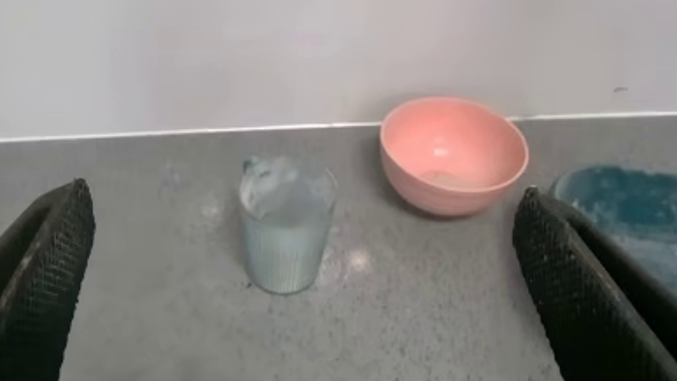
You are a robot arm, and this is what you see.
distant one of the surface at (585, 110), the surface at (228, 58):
surface at (585, 110)
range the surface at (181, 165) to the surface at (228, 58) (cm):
13.2
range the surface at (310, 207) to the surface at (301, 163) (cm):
4.0
